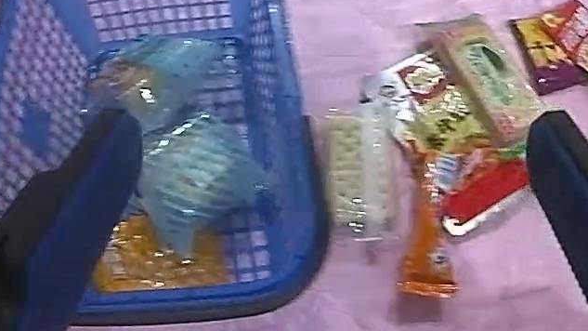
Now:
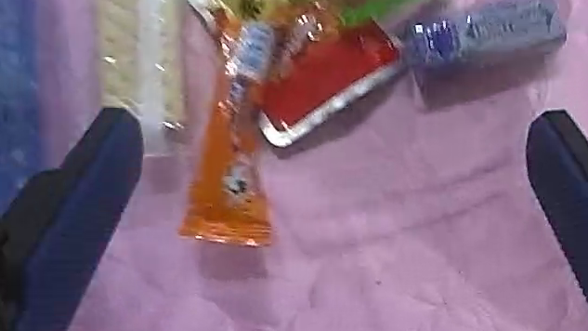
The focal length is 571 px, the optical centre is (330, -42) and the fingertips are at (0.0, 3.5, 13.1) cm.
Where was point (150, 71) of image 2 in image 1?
[371, 181]
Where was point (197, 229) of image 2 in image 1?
[408, 287]
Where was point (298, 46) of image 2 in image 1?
[470, 169]
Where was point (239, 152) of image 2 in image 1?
[439, 238]
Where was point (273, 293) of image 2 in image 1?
out of view
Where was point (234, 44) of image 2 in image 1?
[432, 167]
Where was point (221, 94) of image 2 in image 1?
[425, 200]
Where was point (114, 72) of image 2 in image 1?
[344, 181]
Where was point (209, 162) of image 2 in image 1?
[419, 244]
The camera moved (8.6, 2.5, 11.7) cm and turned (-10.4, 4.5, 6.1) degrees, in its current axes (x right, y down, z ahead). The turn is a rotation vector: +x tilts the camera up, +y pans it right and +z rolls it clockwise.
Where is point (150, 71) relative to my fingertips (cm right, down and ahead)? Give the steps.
In image 1: (371, 181)
Lens distortion: too large to triangulate
Depth ≈ 23.7 cm
Right of the camera ≈ -7.9 cm
Down from the camera ≈ 4.9 cm
From the fingertips = (right, down, depth) - fingertips = (-7.9, 4.9, 23.7) - (0.0, 3.5, 13.1) = (-7.9, 1.4, 10.6) cm
Is that point where the fingertips would close? no
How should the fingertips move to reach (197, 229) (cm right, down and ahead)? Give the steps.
In image 1: (408, 287)
Lens distortion: too large to triangulate
Depth ≈ 19.7 cm
Right of the camera ≈ -5.1 cm
Down from the camera ≈ 10.4 cm
From the fingertips = (right, down, depth) - fingertips = (-5.1, 10.4, 19.7) - (0.0, 3.5, 13.1) = (-5.1, 6.9, 6.6) cm
Is that point where the fingertips would close? no
